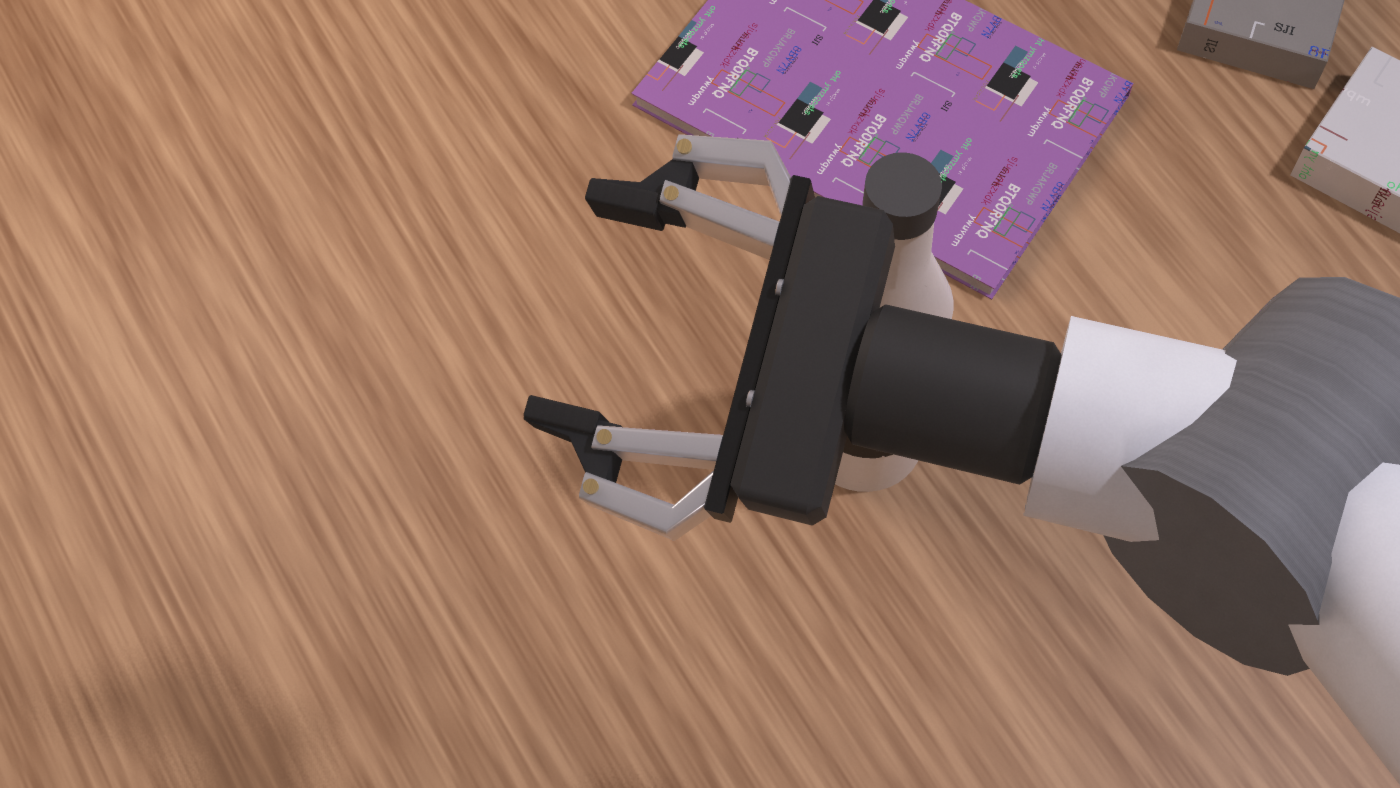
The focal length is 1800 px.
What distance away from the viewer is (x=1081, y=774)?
0.83 m

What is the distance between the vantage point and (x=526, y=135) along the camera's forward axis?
1.00 meters

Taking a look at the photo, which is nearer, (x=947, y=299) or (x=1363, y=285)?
(x=1363, y=285)

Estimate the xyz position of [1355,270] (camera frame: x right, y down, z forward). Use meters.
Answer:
(0.346, -0.065, 0.950)

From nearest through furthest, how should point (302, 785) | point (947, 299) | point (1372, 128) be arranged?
1. point (947, 299)
2. point (302, 785)
3. point (1372, 128)

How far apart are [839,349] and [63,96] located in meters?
0.66

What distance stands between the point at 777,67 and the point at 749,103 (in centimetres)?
2.9

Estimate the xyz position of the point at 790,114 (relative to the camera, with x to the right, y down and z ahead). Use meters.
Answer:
(0.050, -0.153, 0.986)

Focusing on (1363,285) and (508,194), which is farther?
(508,194)

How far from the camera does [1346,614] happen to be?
459 mm

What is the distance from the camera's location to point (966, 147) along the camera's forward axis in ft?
3.20

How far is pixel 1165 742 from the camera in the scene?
0.84 m

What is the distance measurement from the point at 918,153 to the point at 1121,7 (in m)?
0.16

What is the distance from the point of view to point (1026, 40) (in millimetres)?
1006

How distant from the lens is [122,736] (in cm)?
84.5

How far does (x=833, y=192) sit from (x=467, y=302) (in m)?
0.20

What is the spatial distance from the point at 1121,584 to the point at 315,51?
533mm

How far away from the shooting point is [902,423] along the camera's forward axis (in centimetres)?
50.9

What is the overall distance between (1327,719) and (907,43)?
424 millimetres

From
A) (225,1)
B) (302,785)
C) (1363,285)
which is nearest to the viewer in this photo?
(1363,285)

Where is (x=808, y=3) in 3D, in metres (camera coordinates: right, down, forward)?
(0.062, -0.221, 1.020)

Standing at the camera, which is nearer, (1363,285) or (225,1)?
(1363,285)

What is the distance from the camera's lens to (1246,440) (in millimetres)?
472
